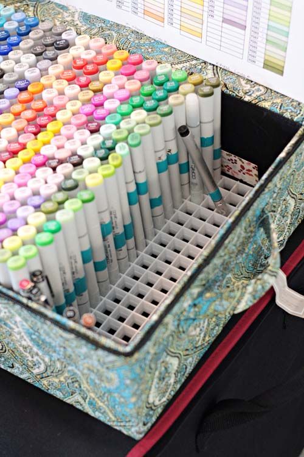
camera depth of the plastic grid insert	1.28m
